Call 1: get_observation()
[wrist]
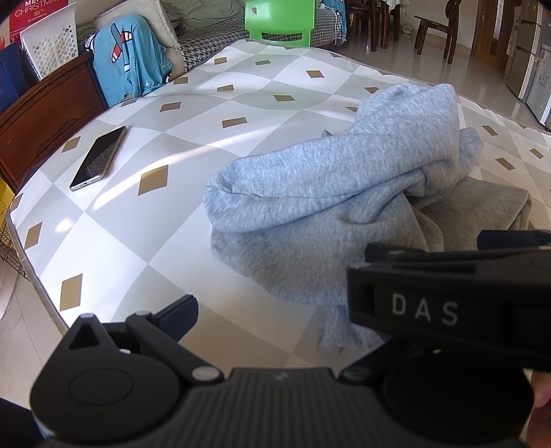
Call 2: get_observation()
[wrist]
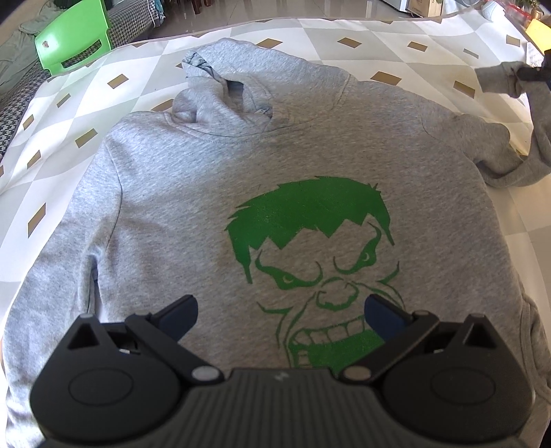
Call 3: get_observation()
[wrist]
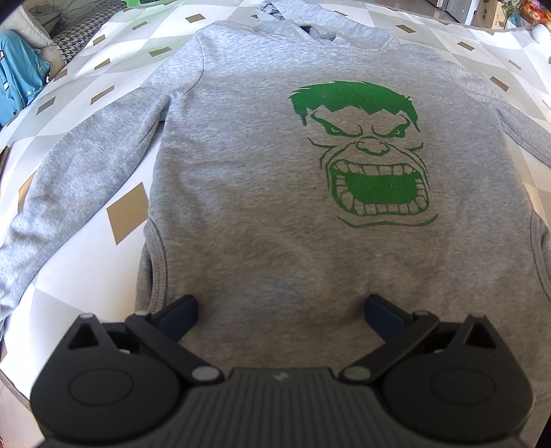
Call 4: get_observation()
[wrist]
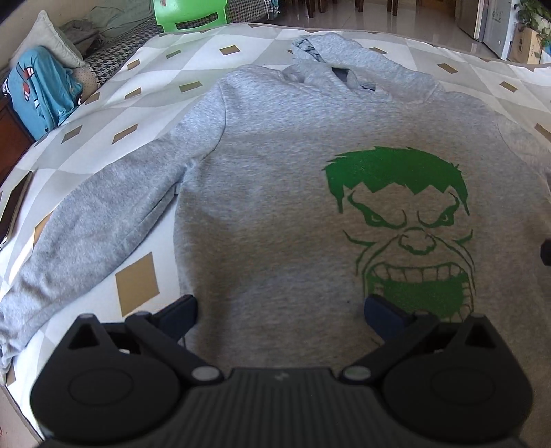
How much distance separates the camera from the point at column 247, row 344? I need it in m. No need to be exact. 0.15 m.
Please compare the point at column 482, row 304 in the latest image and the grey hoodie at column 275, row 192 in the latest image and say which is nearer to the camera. The point at column 482, row 304 in the latest image.
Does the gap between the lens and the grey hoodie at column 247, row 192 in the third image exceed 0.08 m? Yes.
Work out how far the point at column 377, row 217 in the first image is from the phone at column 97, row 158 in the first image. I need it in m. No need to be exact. 0.45 m.
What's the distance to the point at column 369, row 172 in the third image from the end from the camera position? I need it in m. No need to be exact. 0.22 m.
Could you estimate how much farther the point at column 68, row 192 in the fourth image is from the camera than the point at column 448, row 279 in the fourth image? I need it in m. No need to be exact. 0.09 m.
